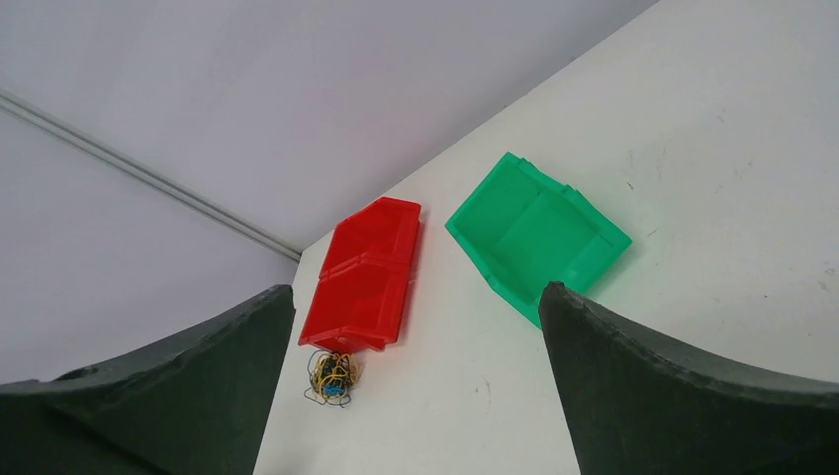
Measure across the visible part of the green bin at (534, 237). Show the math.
Physical size ≈ 12.2 cm
Edge pixels: (489, 285), (575, 190)
Size in the image = √((575 - 489)² + (285 - 190)²) = 128 px
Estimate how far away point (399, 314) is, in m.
0.61
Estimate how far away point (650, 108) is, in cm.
48.6
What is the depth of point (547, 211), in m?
0.52
